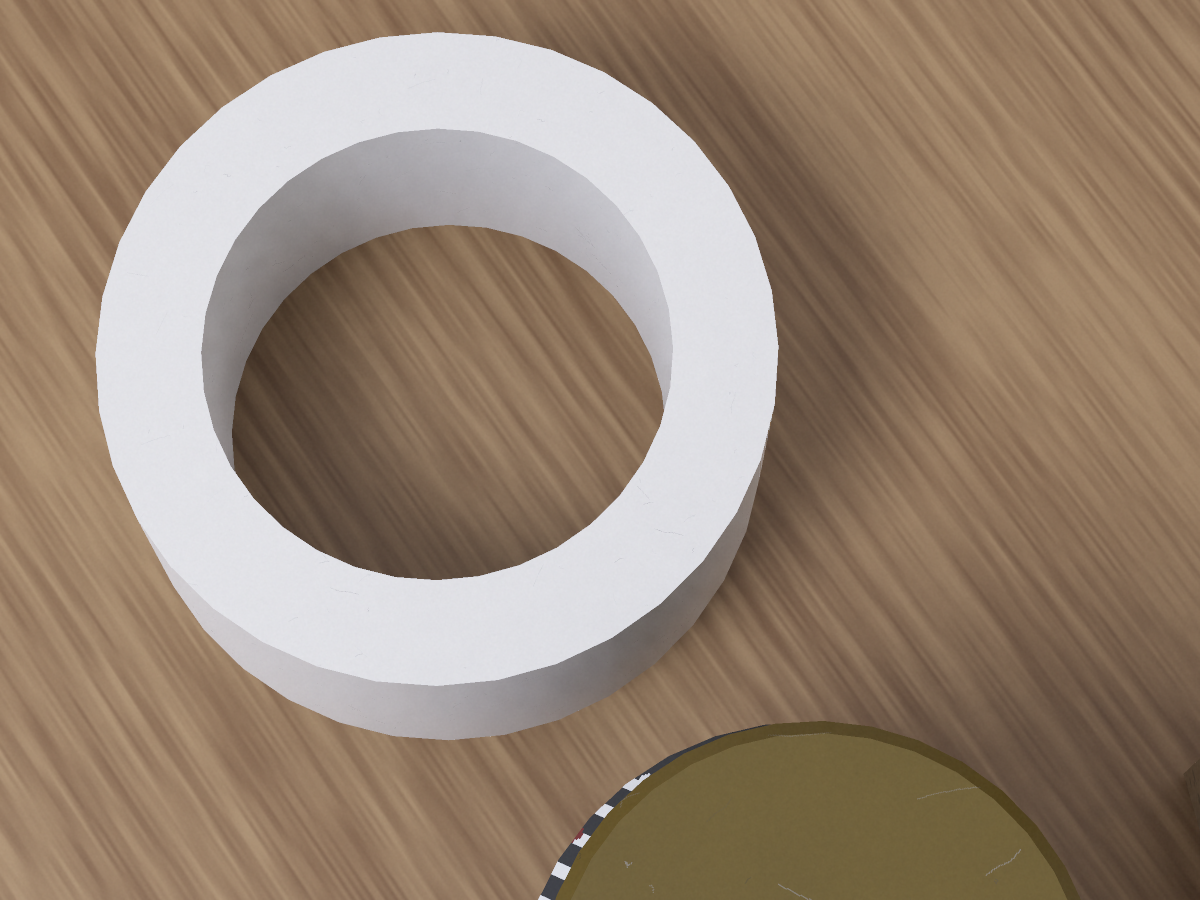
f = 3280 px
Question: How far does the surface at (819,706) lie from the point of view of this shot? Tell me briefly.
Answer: Looks like 22.1in.

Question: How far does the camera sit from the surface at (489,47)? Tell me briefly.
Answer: Roughly 21.3in.

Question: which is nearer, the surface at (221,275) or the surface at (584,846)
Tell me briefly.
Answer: The surface at (584,846) is closest.

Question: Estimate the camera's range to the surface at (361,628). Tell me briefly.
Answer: I'd estimate 20.3in.

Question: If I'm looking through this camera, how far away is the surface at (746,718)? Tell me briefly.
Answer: That's 22.1in.

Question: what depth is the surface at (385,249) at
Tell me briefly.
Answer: The camera is 23.0in from the surface at (385,249).

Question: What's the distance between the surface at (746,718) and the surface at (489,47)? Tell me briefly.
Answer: It's about 4.8in.

